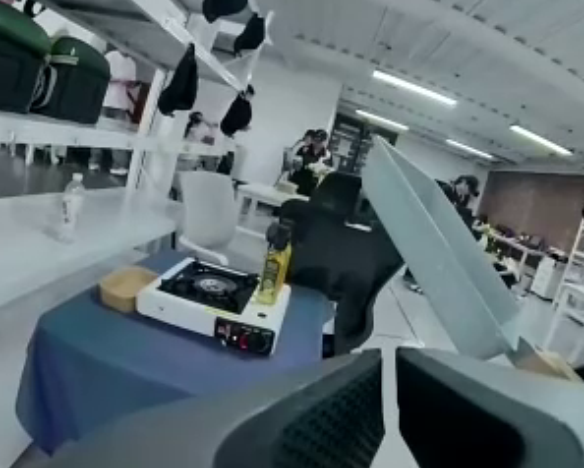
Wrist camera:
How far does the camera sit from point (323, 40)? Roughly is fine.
About 372 cm.
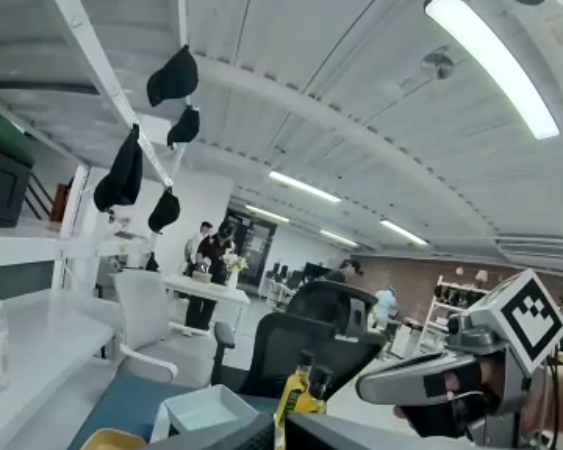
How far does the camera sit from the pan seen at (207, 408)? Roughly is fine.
About 40 cm.
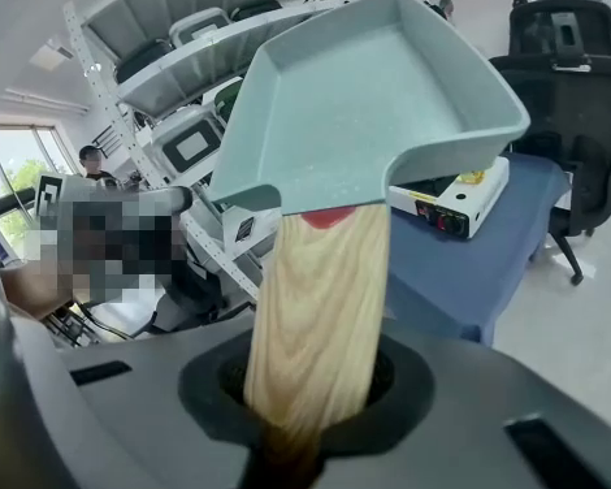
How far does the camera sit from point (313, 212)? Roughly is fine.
About 8 cm.
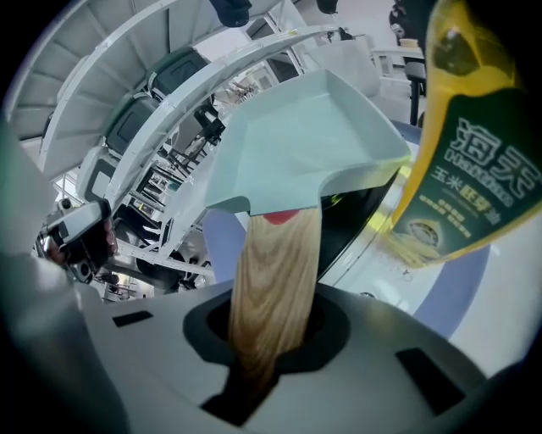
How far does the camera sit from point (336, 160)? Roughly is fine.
About 12 cm.
